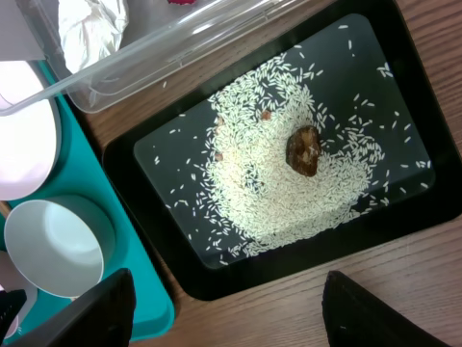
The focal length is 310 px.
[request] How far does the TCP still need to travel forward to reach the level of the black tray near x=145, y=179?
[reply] Approx. 22.6 centimetres.
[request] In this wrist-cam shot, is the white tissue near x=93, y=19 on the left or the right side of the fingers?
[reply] Left, no doubt.
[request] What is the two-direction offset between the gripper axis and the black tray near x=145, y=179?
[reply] Shift 8.8 centimetres to the left and 7.4 centimetres down.
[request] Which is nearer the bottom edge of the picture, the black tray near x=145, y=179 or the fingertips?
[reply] The fingertips are nearer the bottom of the picture than the black tray near x=145, y=179.
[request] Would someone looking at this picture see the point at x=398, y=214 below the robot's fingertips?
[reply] No.
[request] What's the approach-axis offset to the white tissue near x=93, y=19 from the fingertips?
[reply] About 20.4 centimetres, forward only.
